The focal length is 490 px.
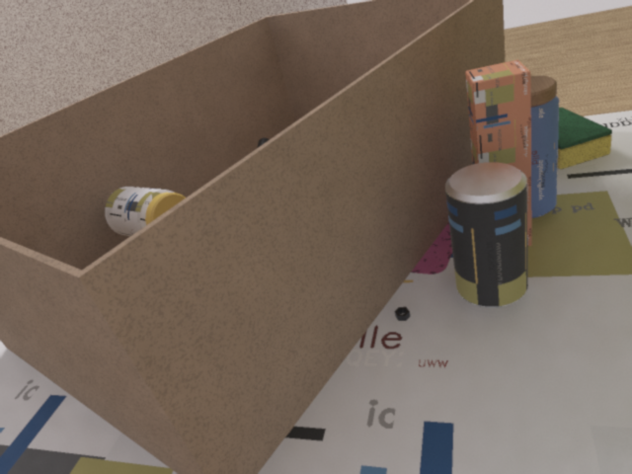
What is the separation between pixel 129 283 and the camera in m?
0.260

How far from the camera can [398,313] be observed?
470mm

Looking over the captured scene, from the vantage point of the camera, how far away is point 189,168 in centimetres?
75.7

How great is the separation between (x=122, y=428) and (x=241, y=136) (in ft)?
1.744

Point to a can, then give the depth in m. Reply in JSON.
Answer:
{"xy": [489, 233], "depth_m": 0.407}

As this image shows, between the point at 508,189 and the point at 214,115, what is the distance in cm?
52.3

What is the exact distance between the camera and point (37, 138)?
579 mm

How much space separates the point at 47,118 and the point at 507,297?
551mm

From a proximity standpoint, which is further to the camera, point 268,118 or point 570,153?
point 268,118

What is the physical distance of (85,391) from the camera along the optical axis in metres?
0.427

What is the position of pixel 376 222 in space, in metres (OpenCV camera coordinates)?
(0.056, -0.013, 0.453)

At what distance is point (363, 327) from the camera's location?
0.466m

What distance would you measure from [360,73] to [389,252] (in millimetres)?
413

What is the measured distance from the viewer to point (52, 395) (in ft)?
1.651

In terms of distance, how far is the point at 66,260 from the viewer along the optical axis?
63.0 cm

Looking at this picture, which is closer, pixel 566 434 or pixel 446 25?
pixel 566 434

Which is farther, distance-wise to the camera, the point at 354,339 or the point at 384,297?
the point at 384,297

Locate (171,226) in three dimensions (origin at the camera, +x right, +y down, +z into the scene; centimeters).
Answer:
(-8.2, -0.6, 27.5)
